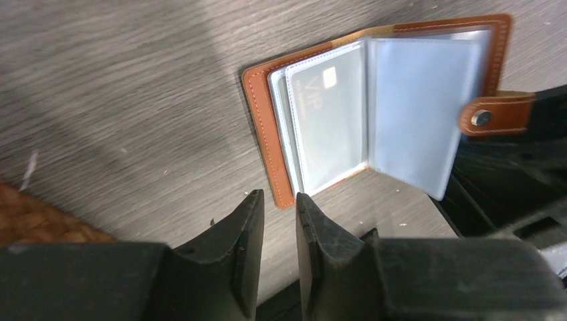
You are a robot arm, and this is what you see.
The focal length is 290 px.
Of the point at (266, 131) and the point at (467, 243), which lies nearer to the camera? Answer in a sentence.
That would be the point at (467, 243).

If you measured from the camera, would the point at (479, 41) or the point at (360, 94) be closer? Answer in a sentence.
The point at (479, 41) is closest.

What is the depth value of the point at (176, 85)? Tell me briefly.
About 14.7 centimeters.

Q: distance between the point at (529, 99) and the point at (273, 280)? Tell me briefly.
roughly 21.4 centimeters

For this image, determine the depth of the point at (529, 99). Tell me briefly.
Approximately 14.8 centimeters.

